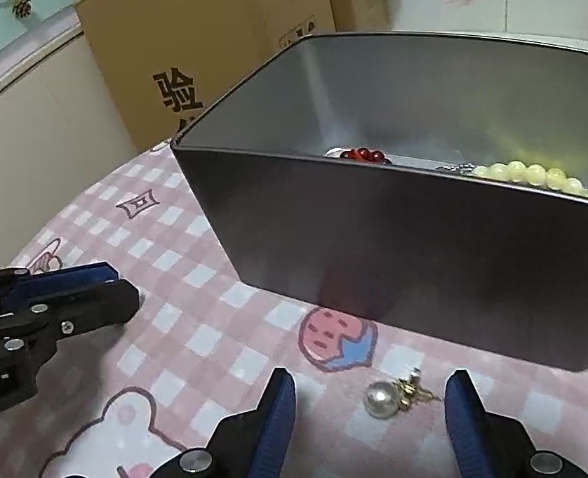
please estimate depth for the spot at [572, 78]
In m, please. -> 0.132 m
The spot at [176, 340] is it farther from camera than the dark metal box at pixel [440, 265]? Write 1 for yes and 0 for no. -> 1
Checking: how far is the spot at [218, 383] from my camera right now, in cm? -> 14.7 cm
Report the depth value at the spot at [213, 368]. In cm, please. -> 15.2 cm
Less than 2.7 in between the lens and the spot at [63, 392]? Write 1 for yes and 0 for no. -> 0
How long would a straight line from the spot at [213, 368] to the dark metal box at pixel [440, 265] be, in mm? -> 89 mm
